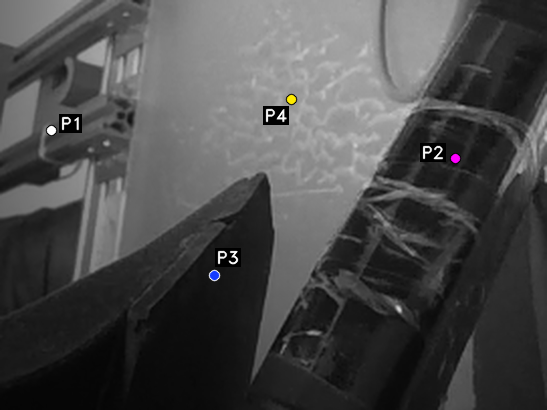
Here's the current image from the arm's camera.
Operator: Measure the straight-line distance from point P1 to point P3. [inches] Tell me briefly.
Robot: About 30.0in apart.
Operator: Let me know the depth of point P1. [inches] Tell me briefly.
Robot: Approximately 33.3in.
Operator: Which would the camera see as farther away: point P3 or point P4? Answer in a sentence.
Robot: That's point P4.
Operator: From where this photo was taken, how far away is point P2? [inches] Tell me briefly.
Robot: 4.5in from the camera.
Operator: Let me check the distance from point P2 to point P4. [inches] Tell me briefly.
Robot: Just about 18.4in.
